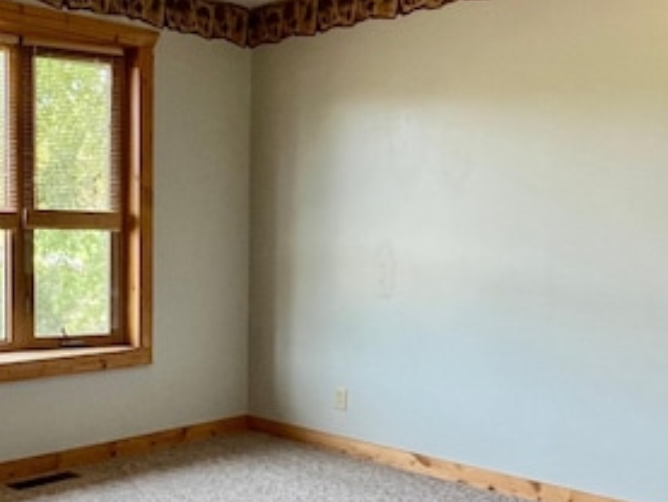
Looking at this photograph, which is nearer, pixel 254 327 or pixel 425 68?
pixel 425 68

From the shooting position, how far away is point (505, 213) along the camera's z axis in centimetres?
396

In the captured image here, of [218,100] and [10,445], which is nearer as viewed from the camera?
[10,445]

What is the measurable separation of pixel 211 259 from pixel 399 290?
1167 mm

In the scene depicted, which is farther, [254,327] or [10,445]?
[254,327]

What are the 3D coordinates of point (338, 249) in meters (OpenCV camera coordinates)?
(0.01, 0.00, 4.59)

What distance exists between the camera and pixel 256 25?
4.96 metres

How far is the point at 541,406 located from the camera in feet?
12.6

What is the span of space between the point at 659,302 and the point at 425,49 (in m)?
1.66

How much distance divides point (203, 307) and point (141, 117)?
1.15 m

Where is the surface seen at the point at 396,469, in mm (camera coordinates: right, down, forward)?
(314, 1133, 4269)

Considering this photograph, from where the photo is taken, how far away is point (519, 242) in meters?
3.91

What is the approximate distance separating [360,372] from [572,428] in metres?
1.19

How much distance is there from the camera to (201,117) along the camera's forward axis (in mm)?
4726

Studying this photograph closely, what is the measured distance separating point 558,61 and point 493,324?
1220mm

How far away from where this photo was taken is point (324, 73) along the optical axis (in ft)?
15.3

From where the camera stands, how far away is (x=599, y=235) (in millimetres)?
3679

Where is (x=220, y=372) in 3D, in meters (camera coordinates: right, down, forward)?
(-0.69, 0.74, 4.89)

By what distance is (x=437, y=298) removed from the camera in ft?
13.8

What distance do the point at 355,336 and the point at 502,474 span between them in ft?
3.50

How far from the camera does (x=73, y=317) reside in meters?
4.29
